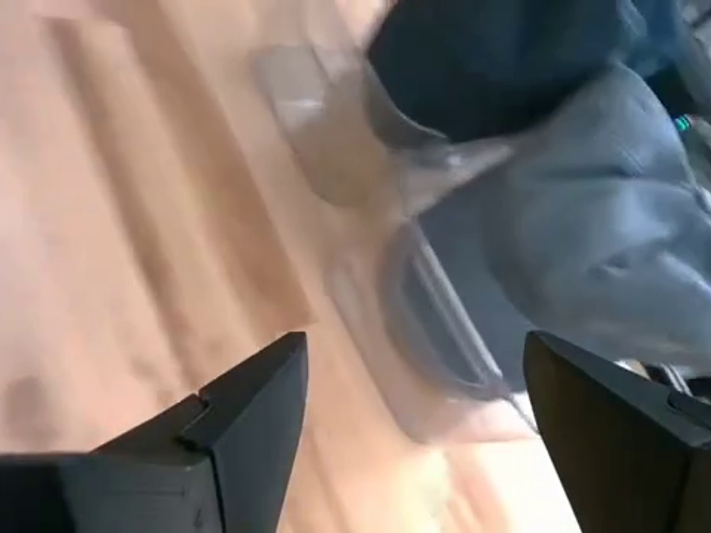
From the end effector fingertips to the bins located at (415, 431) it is 8.7 in.
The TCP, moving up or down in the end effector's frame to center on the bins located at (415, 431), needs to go 6.0 in down.
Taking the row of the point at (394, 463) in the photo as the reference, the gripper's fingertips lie above it.
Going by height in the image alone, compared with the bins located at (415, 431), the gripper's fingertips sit higher.
